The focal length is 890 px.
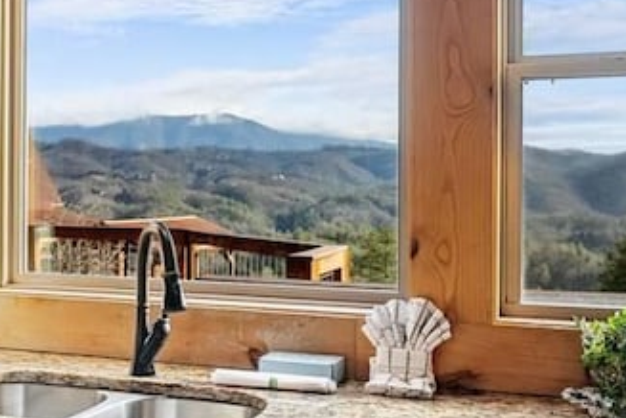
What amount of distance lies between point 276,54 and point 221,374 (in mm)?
834

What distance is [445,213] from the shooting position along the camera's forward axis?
2.07 metres

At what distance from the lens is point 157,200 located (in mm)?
2420

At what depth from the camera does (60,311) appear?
2.35m

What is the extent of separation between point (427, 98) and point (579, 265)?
1.66 ft

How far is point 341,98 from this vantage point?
7.41 ft

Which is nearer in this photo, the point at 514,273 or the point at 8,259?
the point at 514,273

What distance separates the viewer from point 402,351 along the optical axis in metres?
2.03

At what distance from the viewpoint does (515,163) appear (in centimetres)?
210

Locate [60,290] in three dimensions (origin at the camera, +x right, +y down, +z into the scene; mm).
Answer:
(-706, 228, 2436)

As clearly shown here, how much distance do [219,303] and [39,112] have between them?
2.62ft

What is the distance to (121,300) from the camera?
2327 mm

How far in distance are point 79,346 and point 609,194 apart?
1365 mm

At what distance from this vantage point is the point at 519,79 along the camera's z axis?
82.7 inches

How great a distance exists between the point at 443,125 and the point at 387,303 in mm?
427

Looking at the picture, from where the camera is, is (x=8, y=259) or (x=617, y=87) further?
(x=8, y=259)

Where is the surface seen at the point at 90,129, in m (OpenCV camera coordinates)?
(-0.63, -0.23, 2.47)

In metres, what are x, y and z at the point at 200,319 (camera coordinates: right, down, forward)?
(-0.29, 0.28, 2.25)

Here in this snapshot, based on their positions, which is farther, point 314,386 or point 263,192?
point 263,192

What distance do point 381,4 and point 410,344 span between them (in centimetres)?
83

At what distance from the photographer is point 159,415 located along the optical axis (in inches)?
79.9
